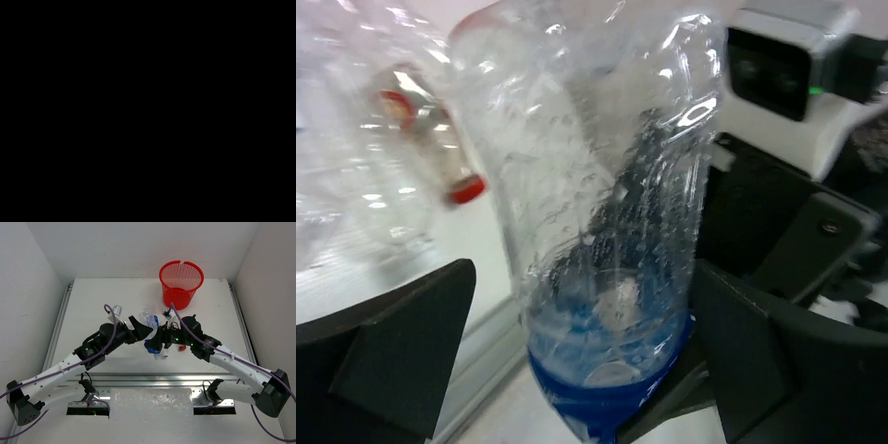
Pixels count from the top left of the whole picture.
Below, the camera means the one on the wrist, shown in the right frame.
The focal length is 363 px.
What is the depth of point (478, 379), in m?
0.372
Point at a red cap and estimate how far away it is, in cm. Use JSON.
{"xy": [467, 190], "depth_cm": 38.8}
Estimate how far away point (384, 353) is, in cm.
8.8
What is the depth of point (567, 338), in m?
0.133
